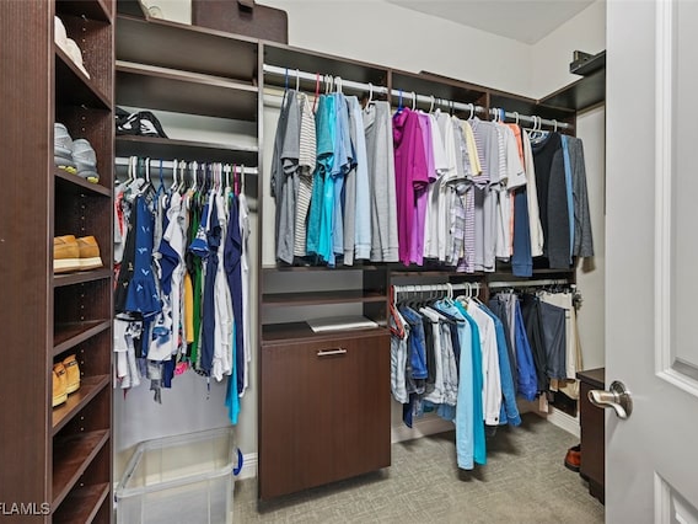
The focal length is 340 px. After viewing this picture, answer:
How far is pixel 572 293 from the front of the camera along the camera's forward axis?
2.13 meters

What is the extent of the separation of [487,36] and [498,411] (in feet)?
7.97

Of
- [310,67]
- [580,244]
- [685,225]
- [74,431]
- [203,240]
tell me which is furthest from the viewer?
[580,244]

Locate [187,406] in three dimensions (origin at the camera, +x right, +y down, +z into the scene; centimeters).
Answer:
(-85, 76, 180)

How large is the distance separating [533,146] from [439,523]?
2.05m

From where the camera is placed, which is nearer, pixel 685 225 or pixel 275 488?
pixel 685 225

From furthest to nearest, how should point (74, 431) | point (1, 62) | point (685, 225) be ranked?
point (74, 431)
point (1, 62)
point (685, 225)

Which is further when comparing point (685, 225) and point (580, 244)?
point (580, 244)

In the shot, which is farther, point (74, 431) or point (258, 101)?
point (258, 101)

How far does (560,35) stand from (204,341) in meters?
2.86

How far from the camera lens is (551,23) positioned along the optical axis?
7.26ft

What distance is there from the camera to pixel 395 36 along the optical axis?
6.89 feet

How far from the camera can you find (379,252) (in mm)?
1548

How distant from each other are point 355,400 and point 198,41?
1.77 meters

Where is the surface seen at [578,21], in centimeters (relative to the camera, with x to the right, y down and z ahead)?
(146, -153, 210)

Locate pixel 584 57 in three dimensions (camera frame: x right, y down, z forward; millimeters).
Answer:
(1266, -1099, 1770)

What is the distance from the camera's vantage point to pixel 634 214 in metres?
0.57

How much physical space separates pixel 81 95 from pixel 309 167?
78 cm

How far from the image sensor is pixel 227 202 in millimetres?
1512

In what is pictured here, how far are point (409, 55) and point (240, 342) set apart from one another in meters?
1.99

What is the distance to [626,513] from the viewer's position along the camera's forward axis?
597 millimetres

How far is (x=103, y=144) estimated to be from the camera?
114 centimetres

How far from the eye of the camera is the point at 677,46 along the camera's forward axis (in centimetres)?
49
